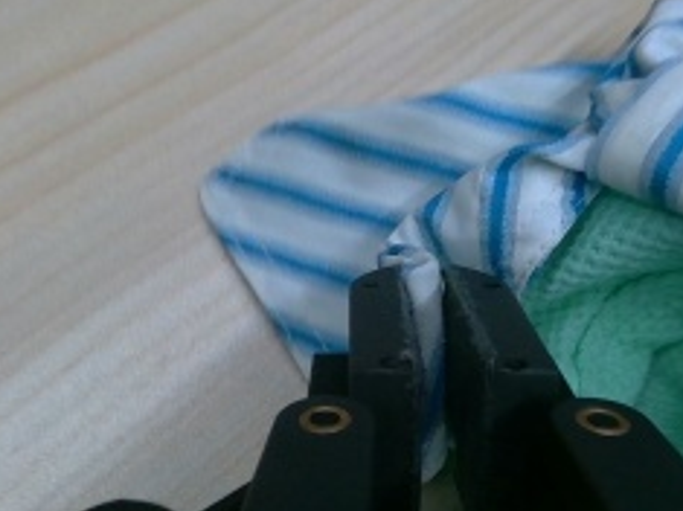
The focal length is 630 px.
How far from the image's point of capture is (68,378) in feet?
0.403

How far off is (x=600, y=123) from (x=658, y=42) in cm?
2.7

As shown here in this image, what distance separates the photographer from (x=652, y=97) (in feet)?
0.321

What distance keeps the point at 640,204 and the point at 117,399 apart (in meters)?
0.100

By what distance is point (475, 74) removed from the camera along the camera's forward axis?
6.24 inches

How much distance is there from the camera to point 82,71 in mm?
152

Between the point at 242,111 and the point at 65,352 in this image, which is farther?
the point at 242,111

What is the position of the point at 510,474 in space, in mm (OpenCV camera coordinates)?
(21, 27, 75)

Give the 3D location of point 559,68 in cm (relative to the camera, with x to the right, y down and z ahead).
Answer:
(5.3, -4.5, 15.3)

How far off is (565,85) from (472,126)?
0.026 m

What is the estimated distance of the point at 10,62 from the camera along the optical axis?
15.2cm

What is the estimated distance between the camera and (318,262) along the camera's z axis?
11.9 centimetres

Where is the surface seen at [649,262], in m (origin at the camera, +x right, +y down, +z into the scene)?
(0.054, 0.001, 0.107)

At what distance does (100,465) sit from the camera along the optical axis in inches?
4.59

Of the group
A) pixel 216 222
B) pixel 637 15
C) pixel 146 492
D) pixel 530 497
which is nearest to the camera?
pixel 530 497

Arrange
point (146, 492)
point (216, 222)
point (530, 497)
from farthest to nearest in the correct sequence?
point (216, 222) → point (146, 492) → point (530, 497)

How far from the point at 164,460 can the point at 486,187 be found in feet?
0.251

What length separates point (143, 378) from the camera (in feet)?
0.405

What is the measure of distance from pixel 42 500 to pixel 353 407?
0.074m

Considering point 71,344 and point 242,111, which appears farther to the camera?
point 242,111

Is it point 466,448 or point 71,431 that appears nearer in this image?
point 466,448

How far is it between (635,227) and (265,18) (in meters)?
0.105

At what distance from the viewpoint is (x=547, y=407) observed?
7.4 cm
